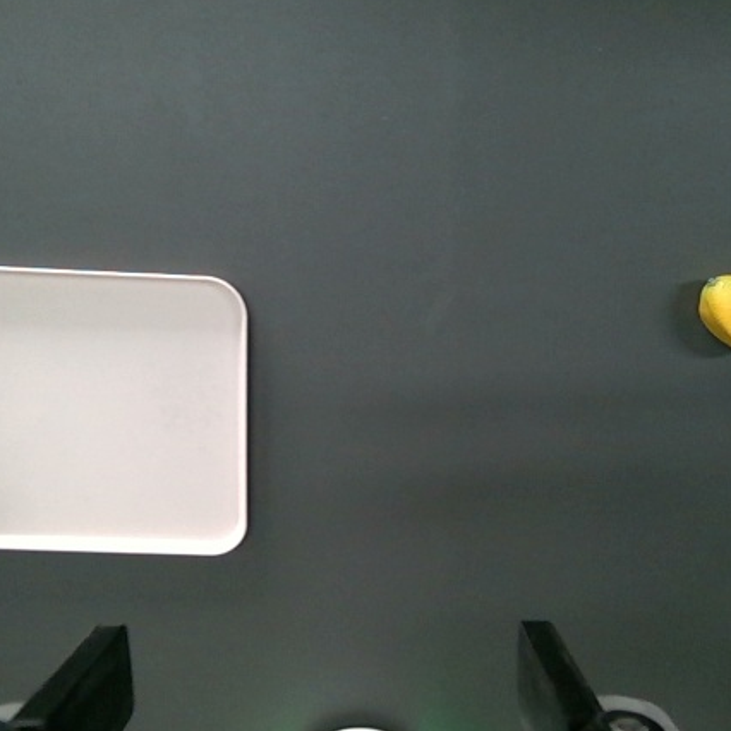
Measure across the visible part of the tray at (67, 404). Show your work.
Physical size ≈ 26.4 cm
Edges: (25, 550), (34, 270)
Size in the image = √((34 - 25)² + (550 - 270)²) = 280 px
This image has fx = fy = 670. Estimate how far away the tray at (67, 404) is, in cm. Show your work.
Distance = focal length · physical size / size in the image = 670 · 26.4 / 280 = 63.2 cm
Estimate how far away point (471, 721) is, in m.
0.695
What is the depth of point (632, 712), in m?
0.107
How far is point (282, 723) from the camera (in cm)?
68.7
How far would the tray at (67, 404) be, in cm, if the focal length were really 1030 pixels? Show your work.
Distance = focal length · physical size / size in the image = 1030 · 26.4 / 280 = 97.1 cm
